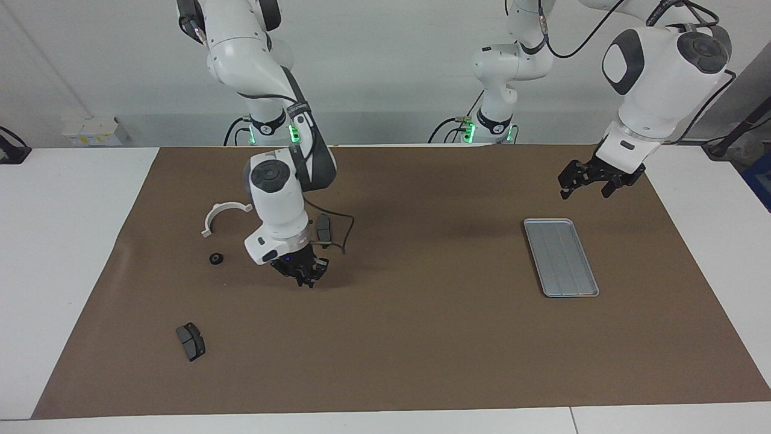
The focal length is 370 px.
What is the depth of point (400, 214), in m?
1.09
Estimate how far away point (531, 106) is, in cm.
192.2
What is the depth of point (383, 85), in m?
1.77
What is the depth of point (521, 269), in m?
0.98
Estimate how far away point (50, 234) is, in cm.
101.6
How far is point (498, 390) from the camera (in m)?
0.81
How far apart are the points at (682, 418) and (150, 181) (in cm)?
149.9
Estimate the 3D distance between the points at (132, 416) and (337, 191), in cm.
71.8
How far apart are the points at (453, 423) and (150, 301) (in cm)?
76.9
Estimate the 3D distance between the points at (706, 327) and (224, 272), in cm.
121.5
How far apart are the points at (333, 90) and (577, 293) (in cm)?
137.9
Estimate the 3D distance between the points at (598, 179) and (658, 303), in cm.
47.2
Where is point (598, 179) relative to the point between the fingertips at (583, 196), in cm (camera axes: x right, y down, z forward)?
-1.5, -2.8, -8.1
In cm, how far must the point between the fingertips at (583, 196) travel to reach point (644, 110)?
25.6
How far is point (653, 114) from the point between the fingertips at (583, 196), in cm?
25.8
